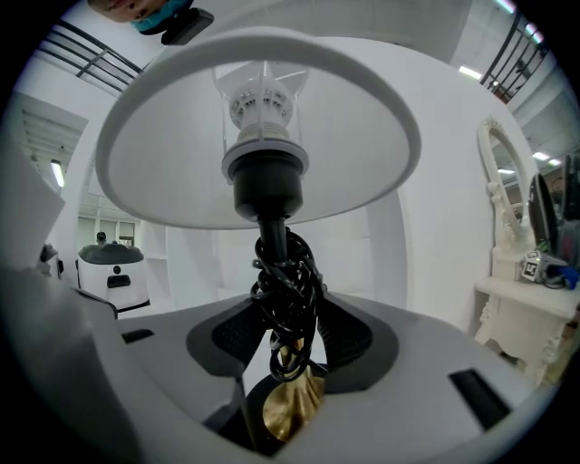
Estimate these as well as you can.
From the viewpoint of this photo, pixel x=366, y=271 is 45.6 centimetres away.
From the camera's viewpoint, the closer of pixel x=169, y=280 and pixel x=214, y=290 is pixel x=169, y=280.
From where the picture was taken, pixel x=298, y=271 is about 9.9 centimetres away.
